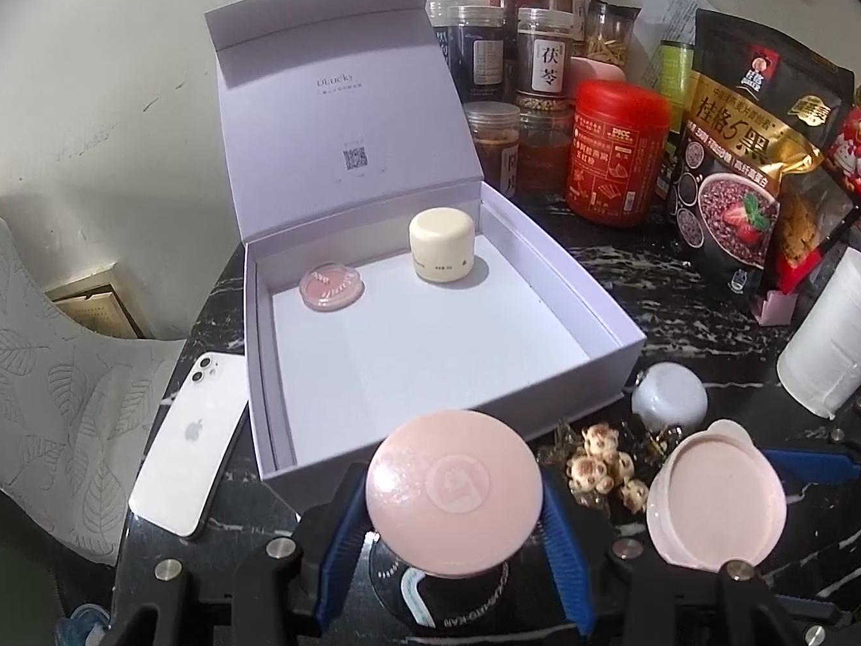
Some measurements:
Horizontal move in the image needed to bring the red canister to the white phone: left.
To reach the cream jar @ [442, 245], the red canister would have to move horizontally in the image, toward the left.
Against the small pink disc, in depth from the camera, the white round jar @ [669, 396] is closer.
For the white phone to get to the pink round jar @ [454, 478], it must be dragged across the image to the right.
